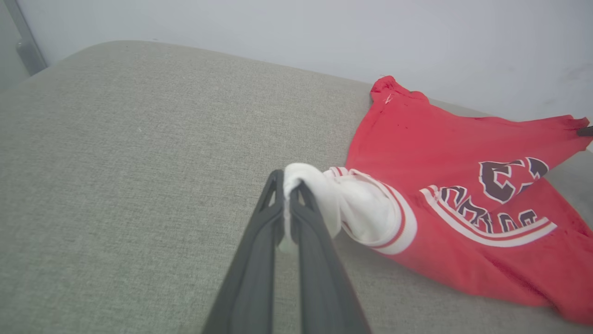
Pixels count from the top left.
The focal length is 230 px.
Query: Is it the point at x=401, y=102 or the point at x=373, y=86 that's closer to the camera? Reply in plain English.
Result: Pretty sure it's the point at x=401, y=102.
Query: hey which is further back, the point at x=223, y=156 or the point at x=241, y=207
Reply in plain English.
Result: The point at x=223, y=156 is further.
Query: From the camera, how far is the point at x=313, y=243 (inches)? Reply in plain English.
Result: Looks like 2.6 inches.
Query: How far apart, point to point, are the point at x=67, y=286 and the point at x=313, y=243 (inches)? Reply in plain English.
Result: 6.6 inches
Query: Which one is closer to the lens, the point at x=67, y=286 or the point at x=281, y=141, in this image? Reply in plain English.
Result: Closer: the point at x=67, y=286
